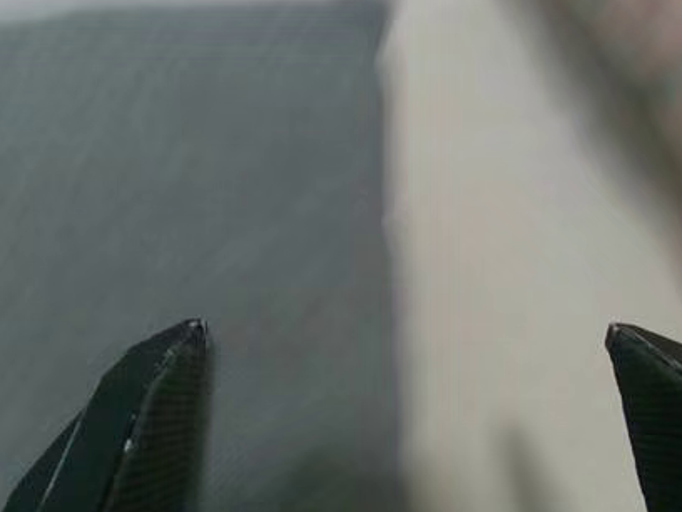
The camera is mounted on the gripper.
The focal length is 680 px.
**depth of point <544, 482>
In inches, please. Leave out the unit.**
7.4

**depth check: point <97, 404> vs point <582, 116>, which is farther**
point <582, 116>

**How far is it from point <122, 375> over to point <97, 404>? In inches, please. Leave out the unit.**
0.3

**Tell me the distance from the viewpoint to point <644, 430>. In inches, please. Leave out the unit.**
3.9

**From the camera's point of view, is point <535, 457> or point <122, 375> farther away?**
point <535, 457>

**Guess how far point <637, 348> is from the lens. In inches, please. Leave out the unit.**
4.0

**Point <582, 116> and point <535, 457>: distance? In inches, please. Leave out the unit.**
6.2

